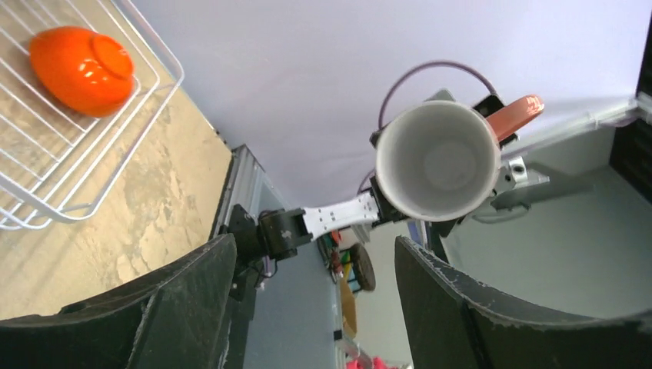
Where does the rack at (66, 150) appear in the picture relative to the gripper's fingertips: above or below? above
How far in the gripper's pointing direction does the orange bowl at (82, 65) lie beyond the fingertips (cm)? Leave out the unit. 26.9
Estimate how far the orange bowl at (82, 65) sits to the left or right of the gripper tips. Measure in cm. 27.4 to the left
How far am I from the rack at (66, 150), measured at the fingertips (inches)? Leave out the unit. 15.5
